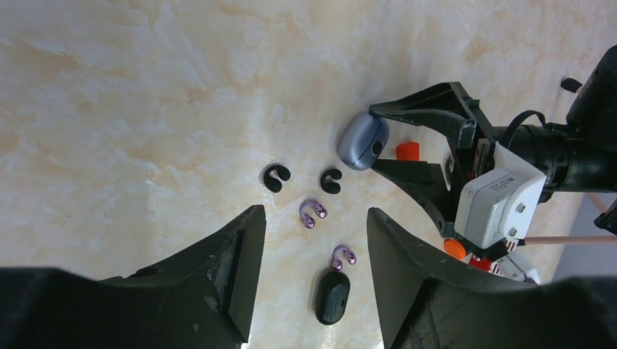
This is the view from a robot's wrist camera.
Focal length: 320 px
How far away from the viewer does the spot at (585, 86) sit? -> 22.2 cm
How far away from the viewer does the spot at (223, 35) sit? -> 25.1 cm
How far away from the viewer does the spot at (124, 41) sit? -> 22.0 cm
